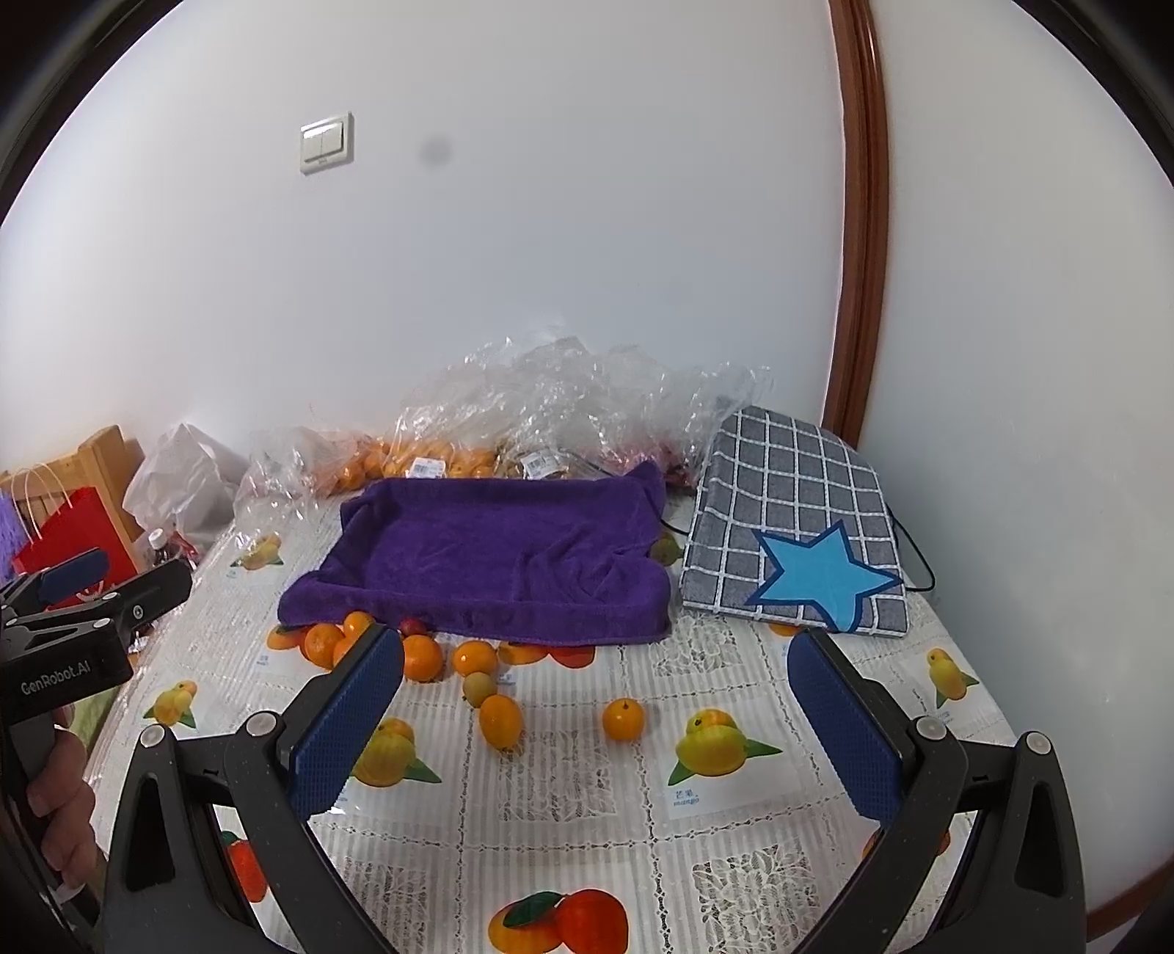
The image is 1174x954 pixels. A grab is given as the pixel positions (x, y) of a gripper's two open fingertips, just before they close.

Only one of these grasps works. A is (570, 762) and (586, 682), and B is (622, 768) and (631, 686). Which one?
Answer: B

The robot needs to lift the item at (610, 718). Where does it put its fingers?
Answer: [[590, 722], [657, 728]]

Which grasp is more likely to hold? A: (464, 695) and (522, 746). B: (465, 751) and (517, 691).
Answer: B

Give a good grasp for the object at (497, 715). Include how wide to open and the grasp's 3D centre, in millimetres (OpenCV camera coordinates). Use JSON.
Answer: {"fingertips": [[470, 722], [536, 731]], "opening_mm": 51, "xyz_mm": [-68, 168, 298]}

